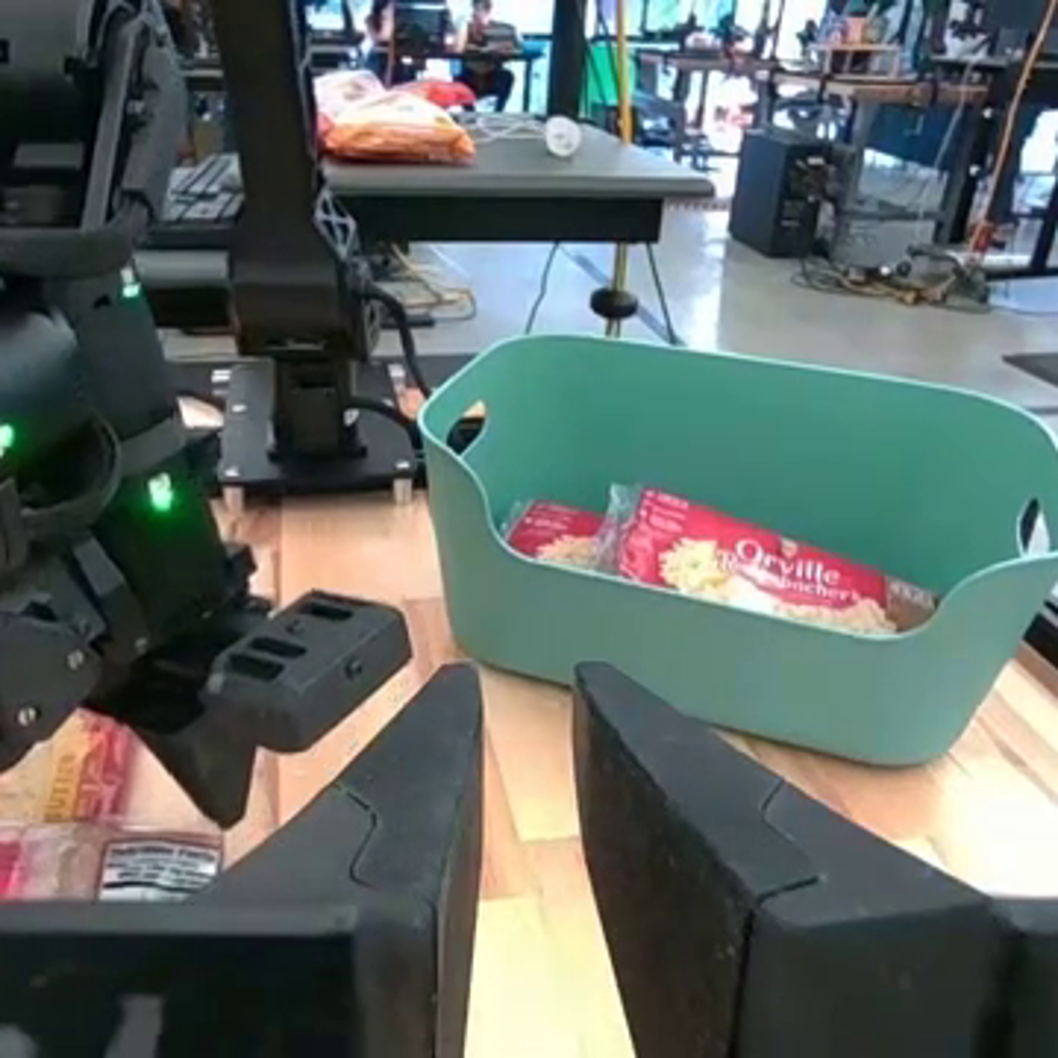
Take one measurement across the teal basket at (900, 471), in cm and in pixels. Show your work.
Actual size ≈ 24.6 cm
Edge pixels: (429, 479), (1046, 602)
Size in pixels = √((1046 − 429)² + (602 − 479)²) = 629 px
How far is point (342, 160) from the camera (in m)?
0.898
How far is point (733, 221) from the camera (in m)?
4.664
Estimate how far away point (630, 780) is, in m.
0.079
